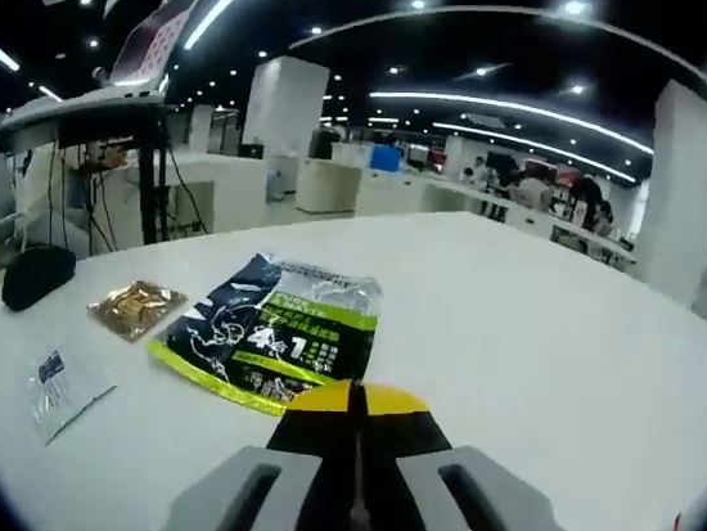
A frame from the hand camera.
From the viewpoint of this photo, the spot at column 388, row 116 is 458.5 cm away.
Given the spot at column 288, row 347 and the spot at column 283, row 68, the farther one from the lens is the spot at column 283, row 68.
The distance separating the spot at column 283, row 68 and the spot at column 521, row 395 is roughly 489.8 cm.
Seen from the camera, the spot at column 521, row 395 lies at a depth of 13.9 cm.
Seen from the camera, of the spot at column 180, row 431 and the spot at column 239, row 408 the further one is the spot at column 239, row 408.
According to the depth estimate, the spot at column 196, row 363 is 11.8 cm from the camera.
